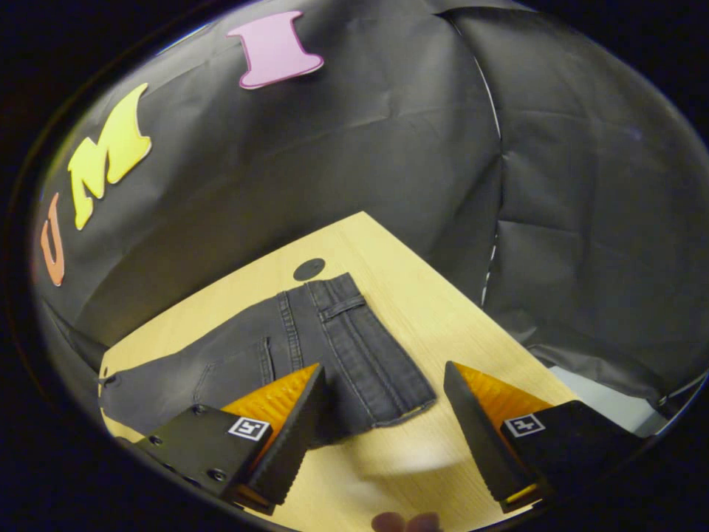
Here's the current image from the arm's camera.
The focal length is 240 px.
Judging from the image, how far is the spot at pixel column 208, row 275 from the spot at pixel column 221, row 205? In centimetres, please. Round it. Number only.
17
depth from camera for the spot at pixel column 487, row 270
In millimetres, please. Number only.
633
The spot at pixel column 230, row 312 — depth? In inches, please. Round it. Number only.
13
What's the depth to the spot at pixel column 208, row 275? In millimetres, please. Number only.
443
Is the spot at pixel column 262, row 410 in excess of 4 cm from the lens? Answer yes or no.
Yes
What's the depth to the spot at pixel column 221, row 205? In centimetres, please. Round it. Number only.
39
